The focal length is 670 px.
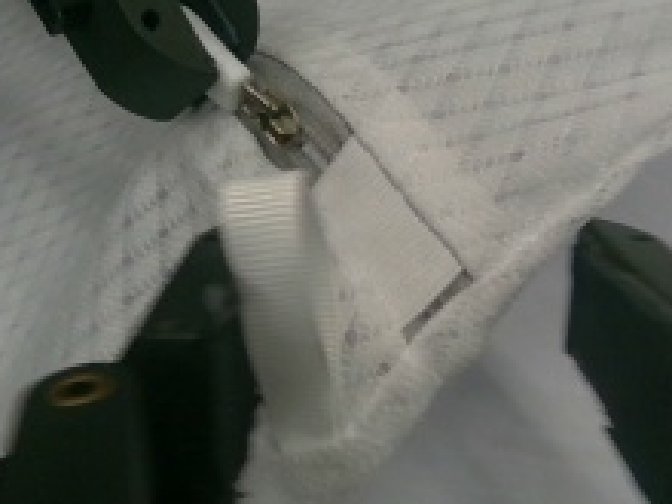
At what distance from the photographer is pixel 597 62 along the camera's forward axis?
0.441ft

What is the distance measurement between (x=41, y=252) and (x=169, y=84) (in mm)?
86

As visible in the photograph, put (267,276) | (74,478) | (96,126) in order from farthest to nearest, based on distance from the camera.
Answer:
(96,126) → (267,276) → (74,478)

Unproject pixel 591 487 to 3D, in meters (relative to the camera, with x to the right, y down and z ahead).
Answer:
(0.052, 0.048, 0.134)

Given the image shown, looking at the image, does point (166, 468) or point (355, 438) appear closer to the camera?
point (166, 468)

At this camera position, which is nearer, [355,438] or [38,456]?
[38,456]

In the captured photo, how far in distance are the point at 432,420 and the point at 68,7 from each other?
0.343 ft

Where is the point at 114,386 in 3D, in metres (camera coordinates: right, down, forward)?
(-0.022, 0.013, 0.066)

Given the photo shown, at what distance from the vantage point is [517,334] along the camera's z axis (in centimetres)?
14.8

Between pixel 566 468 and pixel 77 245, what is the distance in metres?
0.125

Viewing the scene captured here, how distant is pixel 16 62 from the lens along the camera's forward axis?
201mm

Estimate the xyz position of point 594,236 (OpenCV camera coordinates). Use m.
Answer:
(0.035, -0.002, 0.088)

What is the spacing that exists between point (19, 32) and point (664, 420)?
0.208m

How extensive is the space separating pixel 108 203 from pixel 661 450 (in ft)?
0.462

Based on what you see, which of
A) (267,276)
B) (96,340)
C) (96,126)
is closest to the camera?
(267,276)

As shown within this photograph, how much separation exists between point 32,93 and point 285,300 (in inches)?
5.61

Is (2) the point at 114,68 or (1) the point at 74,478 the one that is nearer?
(1) the point at 74,478

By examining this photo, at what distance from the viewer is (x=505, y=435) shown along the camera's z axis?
0.140m

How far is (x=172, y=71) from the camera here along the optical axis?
0.104 metres

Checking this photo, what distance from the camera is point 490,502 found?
0.136 m

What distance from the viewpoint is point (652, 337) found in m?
0.071

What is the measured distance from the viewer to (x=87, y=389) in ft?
0.219

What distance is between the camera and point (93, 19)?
0.100 meters
